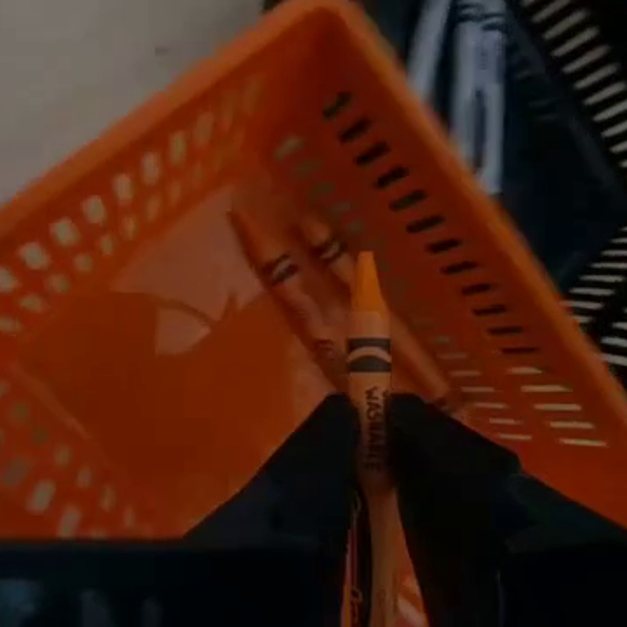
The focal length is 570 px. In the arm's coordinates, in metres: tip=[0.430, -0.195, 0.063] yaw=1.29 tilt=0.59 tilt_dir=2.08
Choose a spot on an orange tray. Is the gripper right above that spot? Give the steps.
Orange tray: pixel (72, 375)
Where the gripper would land: (272, 395)
Error right in the picture ≈ -0.054 m
Error up in the picture ≈ 0.006 m
Picture right, in the arm's axes = (cos(yaw), sin(yaw)) = (cos(1.29), sin(1.29)) = (0.277, 0.961)
Picture up, in the arm's axes = (-sin(yaw), cos(yaw)) = (-0.961, 0.277)
Move = error right * picture right + error up * picture up = -0.054 * (0.277, 0.961) + 0.006 * (-0.961, 0.277) = (-0.021, -0.050) m
Goal = tip + move = (0.430, -0.195) + (-0.021, -0.050) = (0.409, -0.245) m
Distance to move = sqrt((-0.021)^2 + (-0.050)^2) = 0.054 m
Lined up (within 0.02 m)? 0.054 >= 0.02, so no
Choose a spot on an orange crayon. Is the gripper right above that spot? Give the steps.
Orange crayon: pixel (370, 443)
Where the gripper would land: (272, 395)
Error right in the picture ≈ -0.009 m, after correcting for the viewing angle (in raw pixels, the point is right of the landing spot)
Error up in the picture ≈ -0.002 m
Picture right, in the arm's axes = (cos(yaw), sin(yaw)) = (cos(1.29), sin(1.29)) = (0.277, 0.961)
Picture up, in the arm's axes = (-sin(yaw), cos(yaw)) = (-0.961, 0.277)
Move = error right * picture right + error up * picture up = -0.009 * (0.277, 0.961) + (-0.002) * (-0.961, 0.277) = (-0.001, -0.009) m
Goal = tip + move = (0.430, -0.195) + (-0.001, -0.009) = (0.429, -0.204) m
Distance to move = sqrt((-0.001)^2 + (-0.009)^2) = 0.009 m
Lined up (within 0.02 m)? 0.009 < 0.02, so yes
